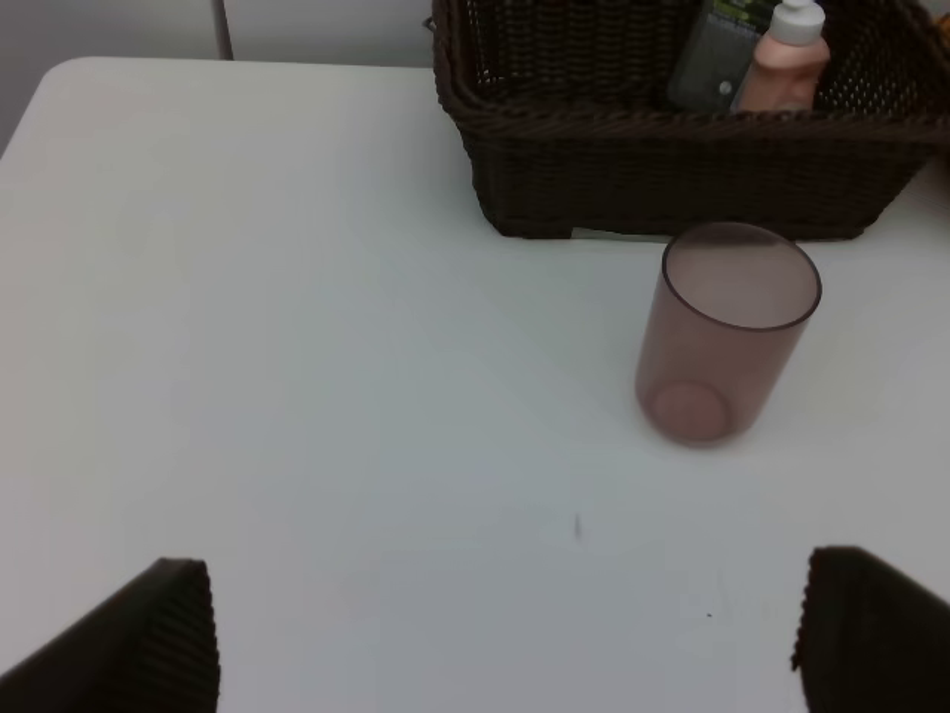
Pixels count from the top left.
The fingertips will meet the pink bottle at (793, 55) after a gripper-frame move of 17 centimeters to the right, 4 centimeters up and 42 centimeters forward.
The left-right offset of the mauve cup at (736, 297) with respect to the end effector is 12 centimeters to the right.
The along-axis distance from the fingertips to the mauve cup at (736, 297) works out to 30 centimeters.
